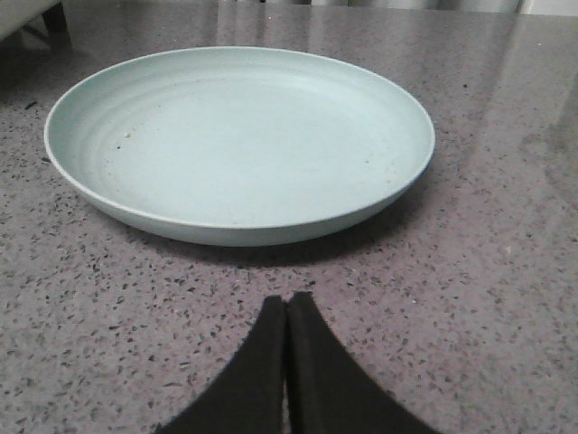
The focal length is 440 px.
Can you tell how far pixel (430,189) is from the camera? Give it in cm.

24.3

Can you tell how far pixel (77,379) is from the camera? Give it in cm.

14.6

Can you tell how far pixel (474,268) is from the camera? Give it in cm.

19.6

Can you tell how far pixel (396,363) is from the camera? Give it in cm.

15.7

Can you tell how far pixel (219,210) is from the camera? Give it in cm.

21.5

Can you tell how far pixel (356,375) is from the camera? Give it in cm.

7.6

